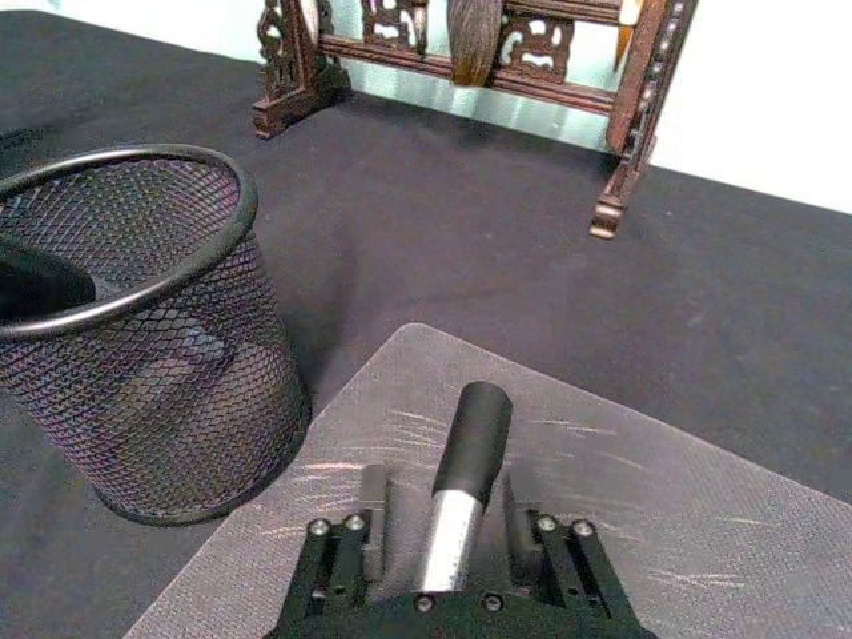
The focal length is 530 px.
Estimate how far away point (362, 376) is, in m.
0.223
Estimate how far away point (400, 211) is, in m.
0.315
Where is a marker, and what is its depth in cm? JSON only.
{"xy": [469, 433], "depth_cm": 18.3}
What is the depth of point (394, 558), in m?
0.169
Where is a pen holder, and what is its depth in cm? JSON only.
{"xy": [133, 333], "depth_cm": 12.3}
